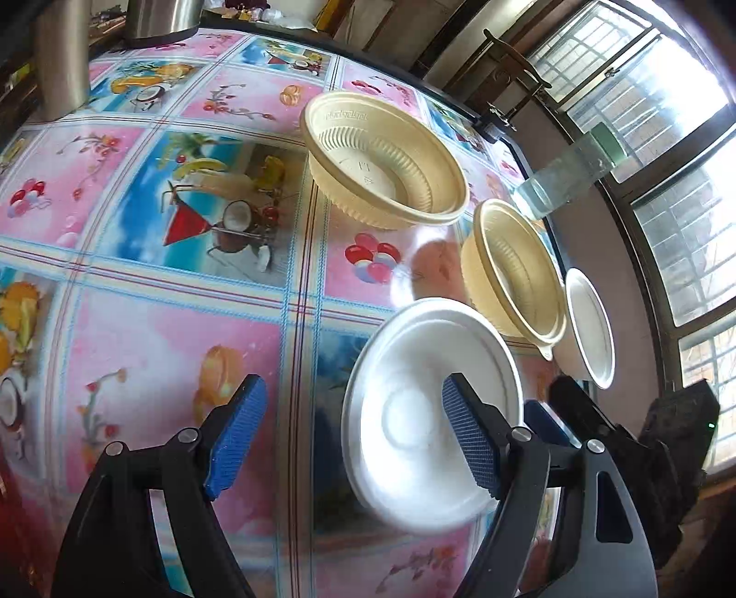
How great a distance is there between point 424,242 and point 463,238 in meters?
0.059

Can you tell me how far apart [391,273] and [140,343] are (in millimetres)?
169

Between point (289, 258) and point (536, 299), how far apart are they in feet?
0.827

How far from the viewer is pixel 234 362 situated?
13.8cm

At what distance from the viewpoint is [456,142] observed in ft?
1.176

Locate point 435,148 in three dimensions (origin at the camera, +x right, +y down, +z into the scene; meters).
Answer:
(0.075, -0.141, 0.227)

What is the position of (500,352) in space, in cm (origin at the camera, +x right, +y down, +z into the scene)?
(9.5, 3.3, 16.5)

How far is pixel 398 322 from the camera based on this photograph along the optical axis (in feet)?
0.437

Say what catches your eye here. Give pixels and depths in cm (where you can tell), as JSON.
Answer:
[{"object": "white bowl", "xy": [427, 414], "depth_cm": 17.7}, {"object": "ribbed cream bowl", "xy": [386, 166], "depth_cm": 24.5}, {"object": "clear container", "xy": [560, 180]}, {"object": "flower-print table", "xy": [161, 322], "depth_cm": 12.7}]

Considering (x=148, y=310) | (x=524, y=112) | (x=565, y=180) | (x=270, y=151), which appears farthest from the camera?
(x=524, y=112)

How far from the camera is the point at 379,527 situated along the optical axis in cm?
13.4

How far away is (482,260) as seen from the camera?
0.613ft

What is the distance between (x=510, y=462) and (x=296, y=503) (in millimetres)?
116

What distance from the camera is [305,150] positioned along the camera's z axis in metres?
0.212

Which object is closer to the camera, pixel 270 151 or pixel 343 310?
pixel 343 310

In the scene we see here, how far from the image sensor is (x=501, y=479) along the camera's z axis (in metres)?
0.060

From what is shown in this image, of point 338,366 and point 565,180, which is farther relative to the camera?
point 565,180

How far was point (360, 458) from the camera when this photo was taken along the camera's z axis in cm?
10.4
